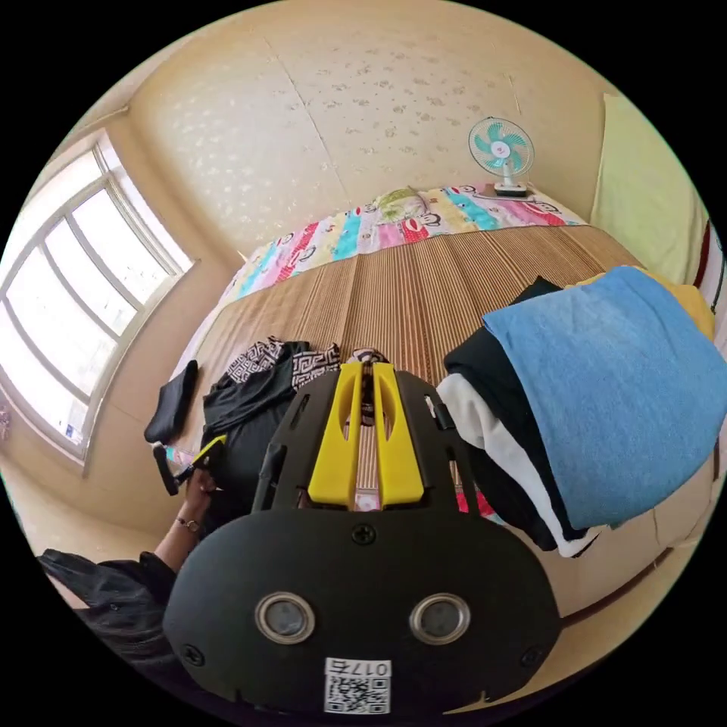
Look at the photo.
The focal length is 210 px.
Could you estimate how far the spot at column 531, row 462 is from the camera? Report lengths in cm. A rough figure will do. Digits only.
19
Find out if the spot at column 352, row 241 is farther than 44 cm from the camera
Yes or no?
yes
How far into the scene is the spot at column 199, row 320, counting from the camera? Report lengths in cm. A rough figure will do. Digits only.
151
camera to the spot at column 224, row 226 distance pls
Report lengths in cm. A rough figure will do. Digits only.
143
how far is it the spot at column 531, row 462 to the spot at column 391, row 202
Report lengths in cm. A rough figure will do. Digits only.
141
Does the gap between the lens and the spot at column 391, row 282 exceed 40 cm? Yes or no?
yes
